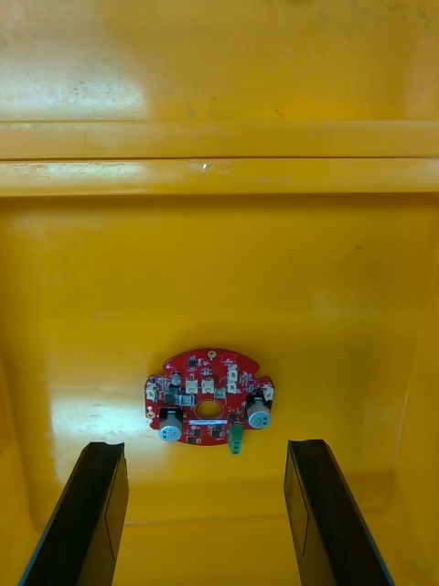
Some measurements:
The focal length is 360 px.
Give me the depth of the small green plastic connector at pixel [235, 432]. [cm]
The distance from the camera to the small green plastic connector at pixel [235, 432] is 26.7 centimeters.
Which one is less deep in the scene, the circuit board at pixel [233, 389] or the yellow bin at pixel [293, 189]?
For the circuit board at pixel [233, 389] versus the yellow bin at pixel [293, 189], closer to the camera is the yellow bin.
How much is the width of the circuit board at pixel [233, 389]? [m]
The breadth of the circuit board at pixel [233, 389] is about 0.090 meters.
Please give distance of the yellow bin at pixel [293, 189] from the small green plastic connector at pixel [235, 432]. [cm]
The small green plastic connector at pixel [235, 432] lies at a distance from the yellow bin at pixel [293, 189] of about 18.6 centimeters.
